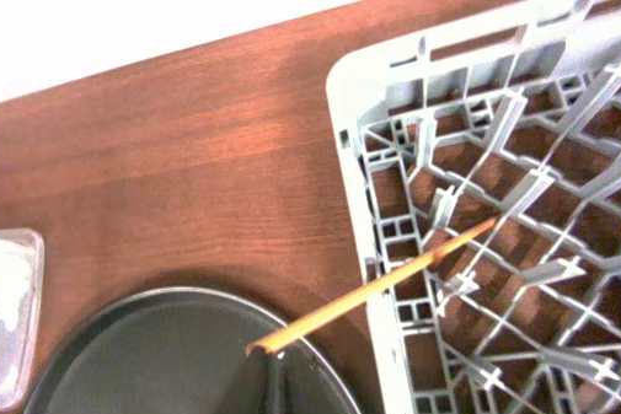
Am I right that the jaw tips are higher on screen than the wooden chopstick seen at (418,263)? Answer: No.
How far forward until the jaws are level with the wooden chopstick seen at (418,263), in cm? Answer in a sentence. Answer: The forward distance from the fingertips along the tool axis to the wooden chopstick seen at (418,263) is 14.8 cm.
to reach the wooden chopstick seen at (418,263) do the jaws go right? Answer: yes
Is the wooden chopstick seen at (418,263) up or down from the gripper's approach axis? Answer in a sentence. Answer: In gripper coordinates, the vertical direction toward the wooden chopstick seen at (418,263) is down.
